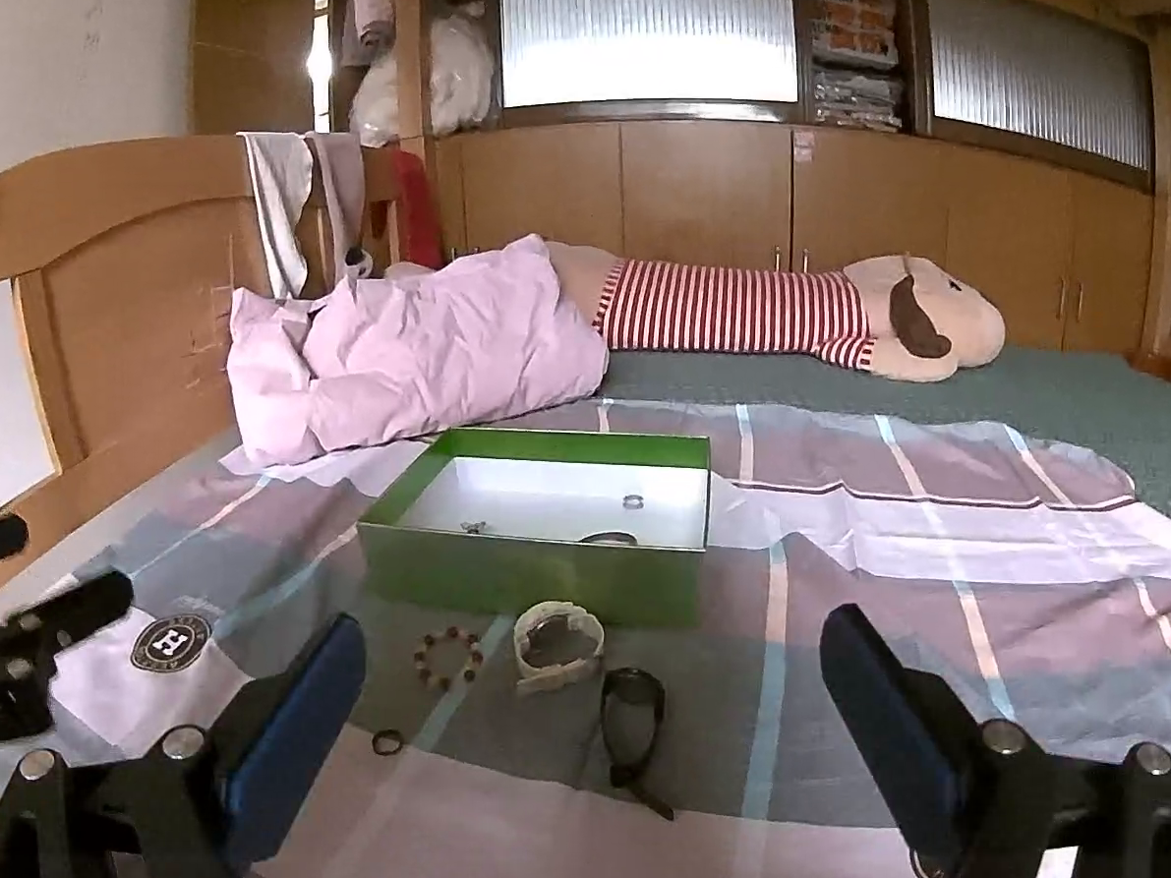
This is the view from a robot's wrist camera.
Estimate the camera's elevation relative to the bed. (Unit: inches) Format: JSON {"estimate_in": 12}
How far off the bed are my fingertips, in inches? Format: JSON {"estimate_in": 9}
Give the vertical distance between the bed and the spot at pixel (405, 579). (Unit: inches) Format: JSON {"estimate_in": 1}
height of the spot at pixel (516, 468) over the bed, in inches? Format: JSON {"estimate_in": 1}
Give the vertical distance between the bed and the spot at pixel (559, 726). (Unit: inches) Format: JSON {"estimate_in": 0}
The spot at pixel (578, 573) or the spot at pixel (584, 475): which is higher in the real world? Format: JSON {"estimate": "spot at pixel (578, 573)"}
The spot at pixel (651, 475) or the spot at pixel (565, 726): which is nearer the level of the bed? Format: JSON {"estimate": "spot at pixel (565, 726)"}
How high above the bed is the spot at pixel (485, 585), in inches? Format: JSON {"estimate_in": 1}
